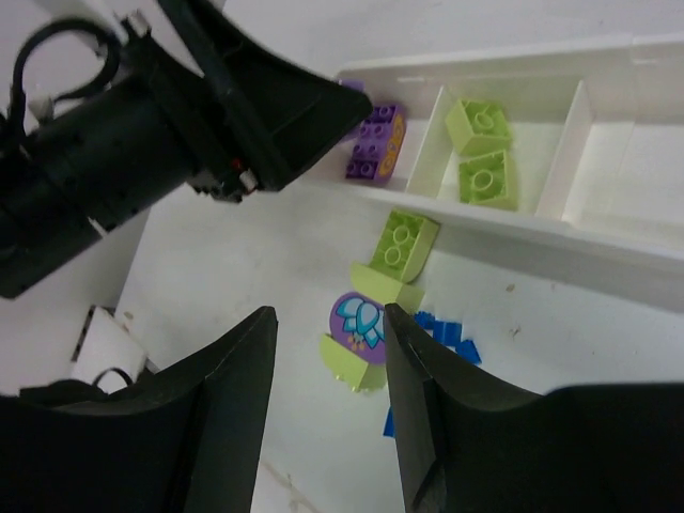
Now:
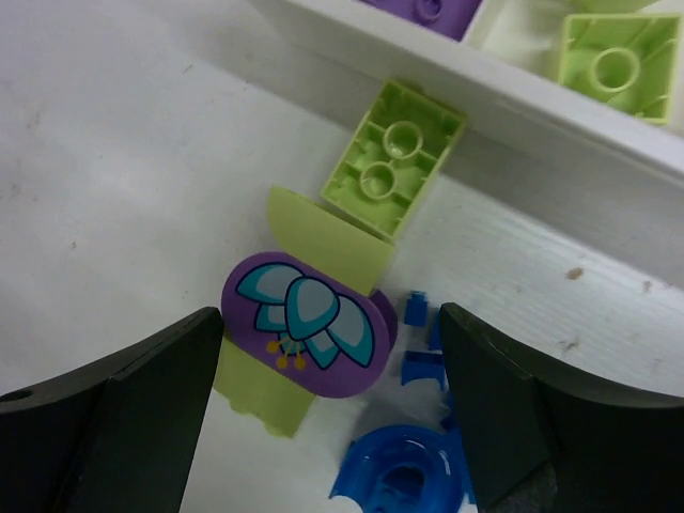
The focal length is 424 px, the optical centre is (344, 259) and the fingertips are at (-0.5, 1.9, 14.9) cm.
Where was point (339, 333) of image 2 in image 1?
[379, 329]
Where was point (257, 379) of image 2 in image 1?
[343, 358]
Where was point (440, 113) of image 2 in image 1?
[415, 218]
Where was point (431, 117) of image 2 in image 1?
[412, 221]
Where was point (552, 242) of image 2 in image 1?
[495, 273]
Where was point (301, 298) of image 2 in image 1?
[363, 312]
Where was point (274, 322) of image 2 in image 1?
[351, 326]
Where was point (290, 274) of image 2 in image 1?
[358, 301]
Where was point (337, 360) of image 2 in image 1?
[378, 343]
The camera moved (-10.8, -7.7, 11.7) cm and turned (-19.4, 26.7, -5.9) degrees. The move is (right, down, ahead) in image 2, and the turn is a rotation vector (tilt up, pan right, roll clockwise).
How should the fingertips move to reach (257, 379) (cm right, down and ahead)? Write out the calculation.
Same point in image 1: (343, 358)
Lens distortion: small
With the camera's turn undone = (343, 358) rotated by (19.4, -26.7, 5.9) degrees = (126, 201)
Shift in y = 201 − 379 = -178 px
Pixels from centre = 201 − 259 = -58 px
Depth = (focal length × move down − pixels from centre × move ahead) ÷ shift = (424 × (-7.7) − (-58) × 11.7) ÷ (-178) = (-3264.8 − (-678.6)) ÷ (-178) = -2586.2 ÷ (-178) = 14.5 cm
Right of the camera = (x − centre x) × depth ÷ focal length = (257 − 344) × 14.5 ÷ 424 = -3.0 cm
Down from the camera = (y − centre y) × depth ÷ focal length = (379 − 259) × 14.5 ÷ 424 = 4.1 cm
From the fingertips = (right, down, depth) − fingertips = (-3.0, 4.1, 14.5) − (-0.5, 1.9, 14.9) = (-2.5, 2.2, -0.4) cm
Between the fingers? maybe
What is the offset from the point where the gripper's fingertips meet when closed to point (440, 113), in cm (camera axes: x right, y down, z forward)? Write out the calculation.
Same point in image 1: (415, 218)
Lens distortion: small
With the camera's turn undone = (415, 218) rotated by (19.4, -26.7, 5.9) degrees = (221, 53)
Shift in x = 221 − 440 = -219 px
Pixels from centre = 221 − 344 = -123 px
Depth = (focal length × move right − pixels from centre × move ahead) ÷ shift = (424 × (-10.8) − (-123) × 11.7) ÷ (-219) = (-4579.2 − (-1439.1)) ÷ (-219) = -3140.1 ÷ (-219) = 14.3 cm
Right of the camera = (x − centre x) × depth ÷ focal length = (440 − 344) × 14.3 ÷ 424 = 3.2 cm
Down from the camera = (y − centre y) × depth ÷ focal length = (113 − 259) × 14.3 ÷ 424 = -4.9 cm
From the fingertips = (right, down, depth) − fingertips = (3.2, -4.9, 14.3) − (-0.5, 1.9, 14.9) = (3.7, -6.8, -0.6) cm
Between the fingers? no
